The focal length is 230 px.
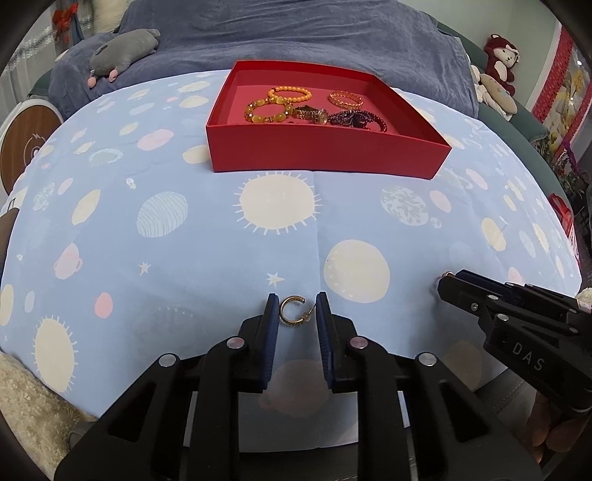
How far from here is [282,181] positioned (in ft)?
0.628

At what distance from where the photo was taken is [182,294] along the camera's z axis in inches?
5.05

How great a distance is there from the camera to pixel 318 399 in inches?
4.12

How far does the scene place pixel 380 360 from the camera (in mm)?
65

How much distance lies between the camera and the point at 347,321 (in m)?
0.093

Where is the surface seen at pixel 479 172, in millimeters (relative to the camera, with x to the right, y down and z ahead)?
(299, -111, 271)

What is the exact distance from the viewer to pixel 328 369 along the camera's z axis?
0.070 metres

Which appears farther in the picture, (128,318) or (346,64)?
(346,64)

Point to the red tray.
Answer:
(325, 155)

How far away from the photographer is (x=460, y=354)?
0.400ft

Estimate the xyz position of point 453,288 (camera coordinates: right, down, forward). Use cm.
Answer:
(10.7, 3.3, 12.6)

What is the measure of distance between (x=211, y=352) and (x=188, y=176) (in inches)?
6.50

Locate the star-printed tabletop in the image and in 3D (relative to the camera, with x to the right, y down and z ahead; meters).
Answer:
(184, 259), at (-0.076, 0.013, 0.142)

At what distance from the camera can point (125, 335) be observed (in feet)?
0.348

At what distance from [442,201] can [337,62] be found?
837mm

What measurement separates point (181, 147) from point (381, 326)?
248 mm

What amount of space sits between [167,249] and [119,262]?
0.043 metres

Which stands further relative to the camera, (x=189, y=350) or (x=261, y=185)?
(x=261, y=185)

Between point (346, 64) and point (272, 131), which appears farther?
point (346, 64)
